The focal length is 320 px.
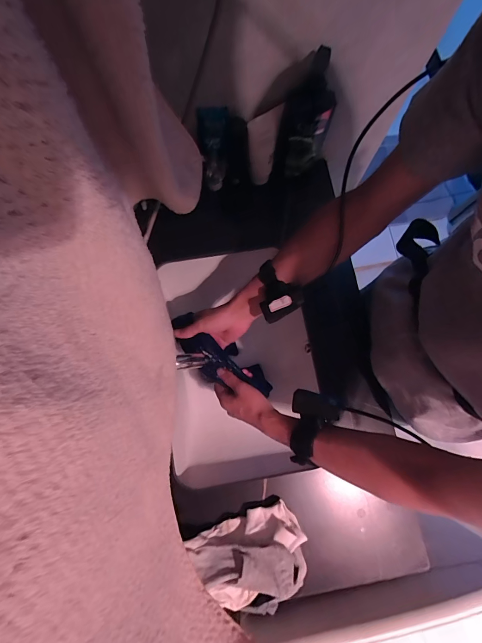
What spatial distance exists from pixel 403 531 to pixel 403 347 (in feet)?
1.115

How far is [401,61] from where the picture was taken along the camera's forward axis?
0.499 metres

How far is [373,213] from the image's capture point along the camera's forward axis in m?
0.402

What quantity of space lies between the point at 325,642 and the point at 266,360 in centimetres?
46.3

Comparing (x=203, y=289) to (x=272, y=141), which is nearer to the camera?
(x=272, y=141)

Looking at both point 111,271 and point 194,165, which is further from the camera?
point 194,165

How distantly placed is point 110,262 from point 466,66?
0.298m

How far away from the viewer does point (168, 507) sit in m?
0.340

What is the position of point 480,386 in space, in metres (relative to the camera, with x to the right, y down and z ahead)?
(0.233, 0.063, 0.313)

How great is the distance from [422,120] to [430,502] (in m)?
0.367

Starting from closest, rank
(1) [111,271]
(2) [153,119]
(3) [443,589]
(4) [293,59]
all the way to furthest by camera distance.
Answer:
1. (1) [111,271]
2. (2) [153,119]
3. (4) [293,59]
4. (3) [443,589]

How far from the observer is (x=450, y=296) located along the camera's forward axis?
374 mm

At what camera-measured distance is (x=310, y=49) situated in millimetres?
467

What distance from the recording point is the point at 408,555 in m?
0.549

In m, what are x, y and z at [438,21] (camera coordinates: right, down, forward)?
(0.278, -0.422, 0.453)

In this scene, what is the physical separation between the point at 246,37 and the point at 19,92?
1.433 feet

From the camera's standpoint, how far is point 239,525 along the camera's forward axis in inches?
20.64

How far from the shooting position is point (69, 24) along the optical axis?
16.8 centimetres

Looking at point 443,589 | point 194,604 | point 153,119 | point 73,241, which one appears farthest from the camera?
point 443,589

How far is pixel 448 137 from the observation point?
274 millimetres

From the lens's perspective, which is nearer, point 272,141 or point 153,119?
point 153,119

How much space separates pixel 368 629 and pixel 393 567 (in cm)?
10.5

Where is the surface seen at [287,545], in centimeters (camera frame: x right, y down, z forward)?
(7.1, 33.7, 48.6)
